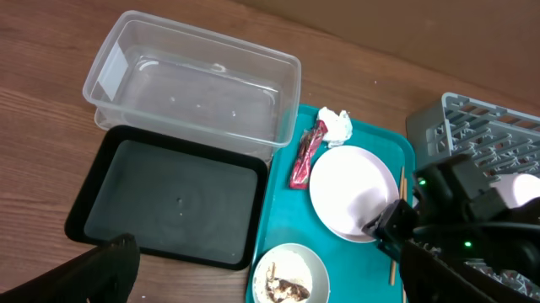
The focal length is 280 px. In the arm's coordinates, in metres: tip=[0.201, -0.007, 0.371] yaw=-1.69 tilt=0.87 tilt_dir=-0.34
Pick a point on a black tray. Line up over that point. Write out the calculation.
Black tray: at (169, 198)
Going straight down, the gripper lands at: (208, 259)
Offset right in the image ≈ -0.073 m
Offset up in the image ≈ 0.094 m
Image right, in the arm's axes = (cos(yaw), sin(yaw)) = (cos(-1.69), sin(-1.69)) = (-0.119, -0.993)
Image up, in the arm's axes = (-sin(yaw), cos(yaw)) = (0.993, -0.119)
Move = offset right × image right + offset up × image up = -0.073 × (-0.119, -0.993) + 0.094 × (0.993, -0.119) = (0.102, 0.061) m
Goal = tip + move = (0.201, -0.007) + (0.102, 0.061) = (0.303, 0.054) m
Length of the move = √(0.102² + 0.061²) = 0.119 m
Already lined up (within 0.02 m)? 0.119 ≥ 0.02, so no
